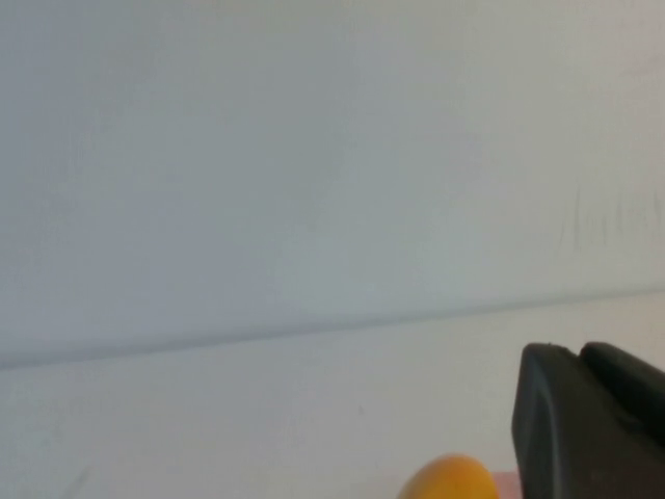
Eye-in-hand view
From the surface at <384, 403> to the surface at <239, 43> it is 36 centimeters.
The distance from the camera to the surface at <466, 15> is 61 centimeters.
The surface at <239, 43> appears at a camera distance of 59 centimeters.
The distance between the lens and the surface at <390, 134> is 64 centimeters.
